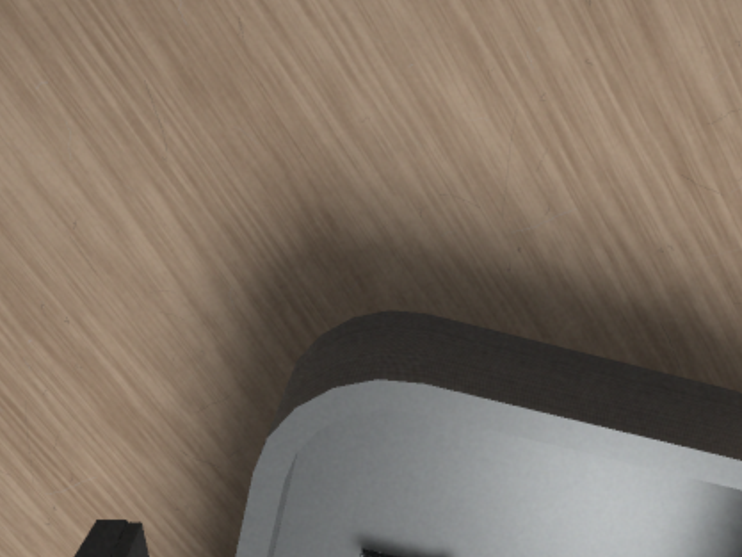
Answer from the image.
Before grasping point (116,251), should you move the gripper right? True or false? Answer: false
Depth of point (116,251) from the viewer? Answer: 237 mm
